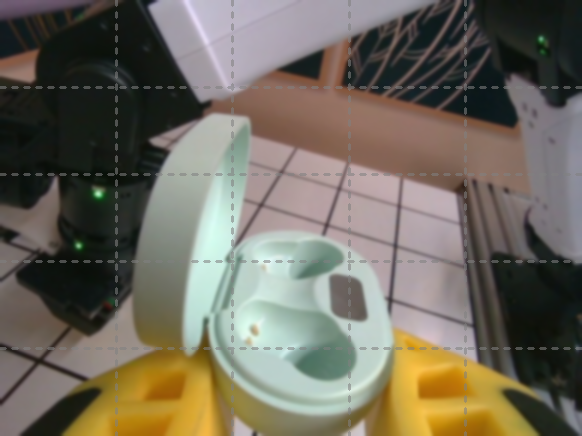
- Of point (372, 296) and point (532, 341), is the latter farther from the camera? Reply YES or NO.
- YES
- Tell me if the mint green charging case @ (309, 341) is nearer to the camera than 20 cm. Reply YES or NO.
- YES
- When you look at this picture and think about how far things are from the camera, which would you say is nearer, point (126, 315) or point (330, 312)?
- Point (330, 312)
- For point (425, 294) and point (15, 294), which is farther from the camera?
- Point (425, 294)
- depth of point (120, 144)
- 17 cm
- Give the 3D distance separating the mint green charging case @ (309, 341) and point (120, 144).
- 14 cm
